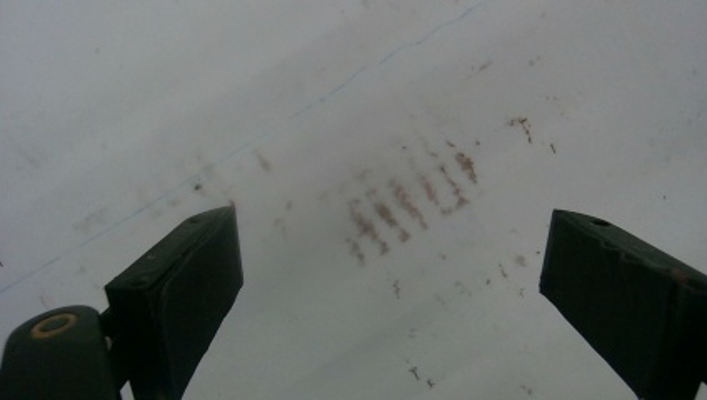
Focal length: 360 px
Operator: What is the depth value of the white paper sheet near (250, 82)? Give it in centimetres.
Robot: 16
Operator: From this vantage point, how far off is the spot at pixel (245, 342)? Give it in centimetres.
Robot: 17
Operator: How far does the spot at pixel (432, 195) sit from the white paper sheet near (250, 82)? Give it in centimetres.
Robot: 10
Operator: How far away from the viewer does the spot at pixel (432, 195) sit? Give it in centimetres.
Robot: 17
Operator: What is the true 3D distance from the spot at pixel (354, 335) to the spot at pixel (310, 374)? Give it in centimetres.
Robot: 3
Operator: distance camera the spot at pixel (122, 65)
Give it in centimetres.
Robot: 16
